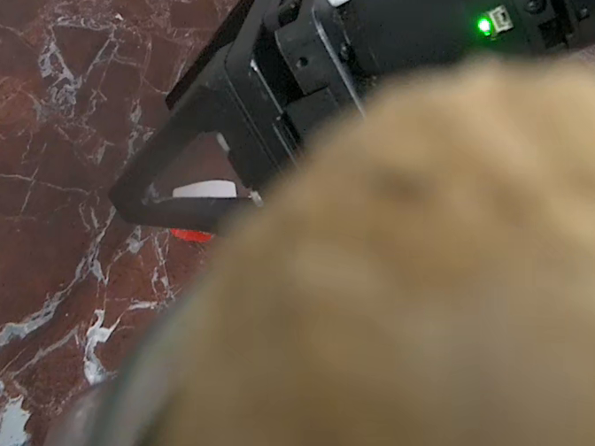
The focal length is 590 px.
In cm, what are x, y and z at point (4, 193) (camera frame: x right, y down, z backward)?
(-16.2, -1.4, -30.9)

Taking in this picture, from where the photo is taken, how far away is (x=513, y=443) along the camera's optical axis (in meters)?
0.074

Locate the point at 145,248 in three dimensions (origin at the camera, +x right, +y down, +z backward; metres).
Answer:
(-0.083, 0.012, -0.318)

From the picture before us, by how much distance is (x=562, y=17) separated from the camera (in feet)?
0.590

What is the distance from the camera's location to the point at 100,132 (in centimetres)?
34.4

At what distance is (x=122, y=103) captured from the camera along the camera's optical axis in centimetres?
35.9

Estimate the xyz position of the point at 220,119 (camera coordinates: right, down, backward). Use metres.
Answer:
(-0.025, -0.030, -0.180)

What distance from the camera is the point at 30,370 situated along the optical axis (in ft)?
0.900

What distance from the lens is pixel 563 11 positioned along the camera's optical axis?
17.8 cm

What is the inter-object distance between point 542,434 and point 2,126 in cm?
33.1

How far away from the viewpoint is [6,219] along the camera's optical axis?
303 mm

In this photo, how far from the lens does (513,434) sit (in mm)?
74

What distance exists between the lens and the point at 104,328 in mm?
293
